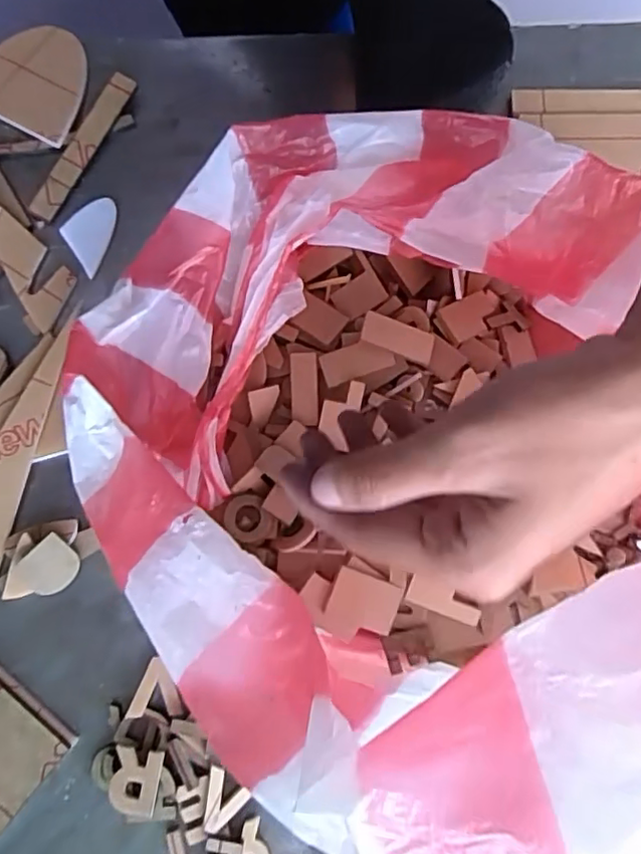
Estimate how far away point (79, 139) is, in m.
0.374
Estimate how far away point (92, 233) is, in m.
0.368
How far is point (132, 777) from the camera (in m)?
0.299
